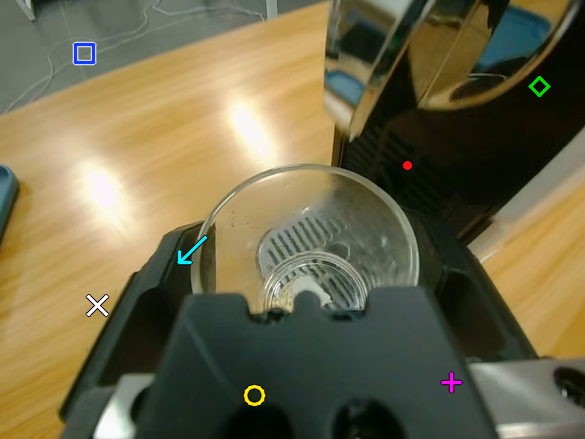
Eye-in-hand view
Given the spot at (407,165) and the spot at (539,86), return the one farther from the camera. spot at (407,165)
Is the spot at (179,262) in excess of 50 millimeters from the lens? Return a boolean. true
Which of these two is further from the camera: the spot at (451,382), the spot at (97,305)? spot at (97,305)
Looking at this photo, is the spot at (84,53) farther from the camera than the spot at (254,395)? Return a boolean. true
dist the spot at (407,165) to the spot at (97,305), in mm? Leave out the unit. 222
